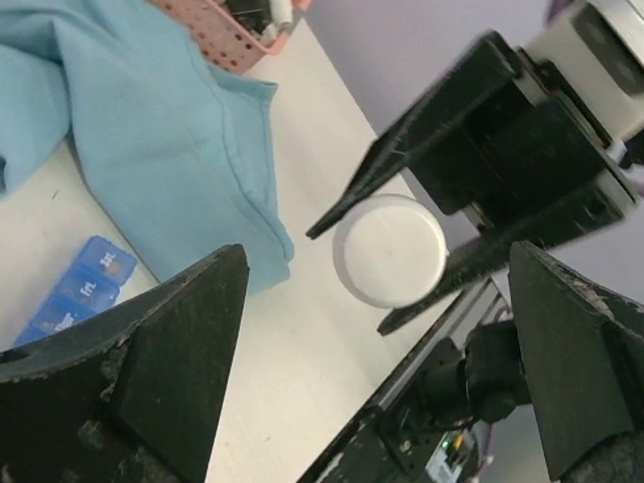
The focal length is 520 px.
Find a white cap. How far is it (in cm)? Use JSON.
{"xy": [391, 253], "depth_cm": 20.5}
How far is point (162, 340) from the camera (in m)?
0.091
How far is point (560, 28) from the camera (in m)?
0.217
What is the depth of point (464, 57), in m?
0.219
